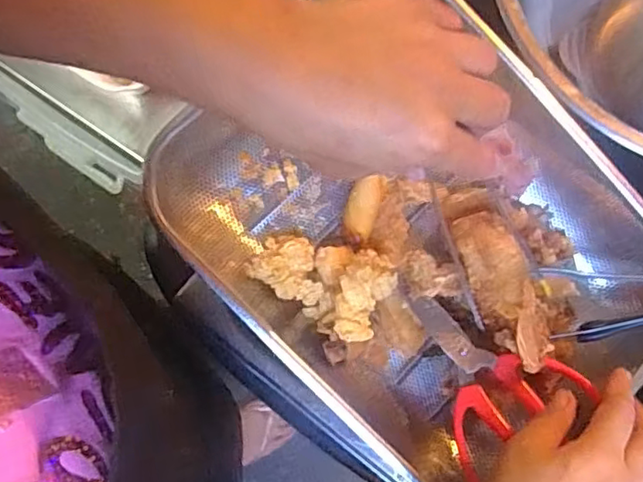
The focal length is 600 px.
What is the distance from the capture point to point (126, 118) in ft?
1.612

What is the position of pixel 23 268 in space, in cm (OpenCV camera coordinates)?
(-12.0, 1.2, 25.4)

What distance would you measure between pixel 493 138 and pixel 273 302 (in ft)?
0.661

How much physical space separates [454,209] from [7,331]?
30.5cm

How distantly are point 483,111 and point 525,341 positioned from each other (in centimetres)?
16.6

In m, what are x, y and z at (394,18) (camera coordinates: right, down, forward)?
(0.033, -0.096, 0.265)

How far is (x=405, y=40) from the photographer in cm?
26.4

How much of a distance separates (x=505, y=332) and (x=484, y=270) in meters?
0.045

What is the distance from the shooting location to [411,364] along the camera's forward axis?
17.05 inches

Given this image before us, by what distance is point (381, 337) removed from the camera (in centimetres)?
42.4

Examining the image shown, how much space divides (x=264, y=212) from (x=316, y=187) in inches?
1.65

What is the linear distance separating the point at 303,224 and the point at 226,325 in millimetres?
91

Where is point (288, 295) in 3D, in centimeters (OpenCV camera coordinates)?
(-2.1, 3.8, 40.7)

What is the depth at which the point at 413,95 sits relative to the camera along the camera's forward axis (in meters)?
0.263

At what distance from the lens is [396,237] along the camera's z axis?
427 millimetres

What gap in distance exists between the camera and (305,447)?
1125 mm

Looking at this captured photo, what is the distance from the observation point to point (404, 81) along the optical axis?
262mm

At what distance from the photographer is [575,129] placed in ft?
1.346
